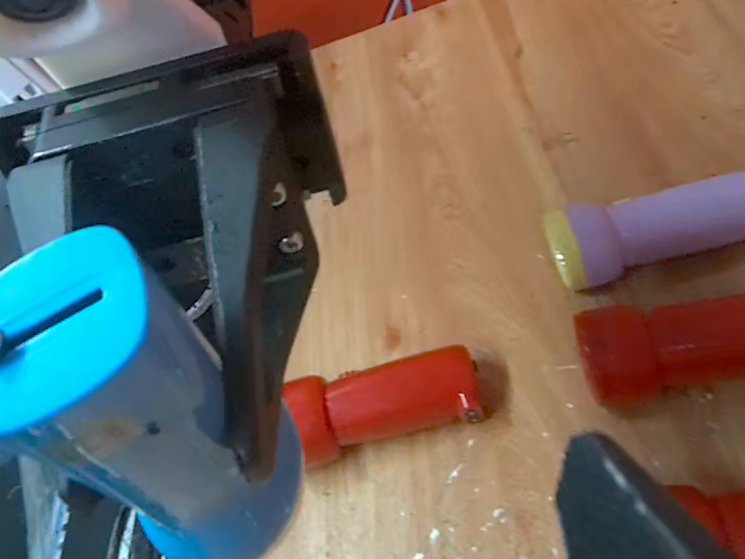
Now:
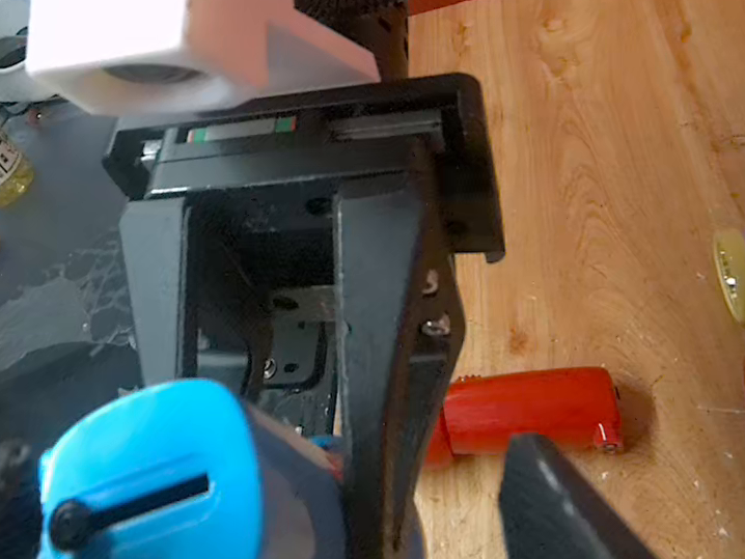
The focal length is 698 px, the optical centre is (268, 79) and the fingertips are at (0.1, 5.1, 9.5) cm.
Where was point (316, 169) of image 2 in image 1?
[178, 112]
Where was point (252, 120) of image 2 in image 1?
[121, 89]
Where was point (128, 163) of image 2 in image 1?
[10, 145]
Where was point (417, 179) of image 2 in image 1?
[260, 106]
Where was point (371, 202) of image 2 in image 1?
[223, 127]
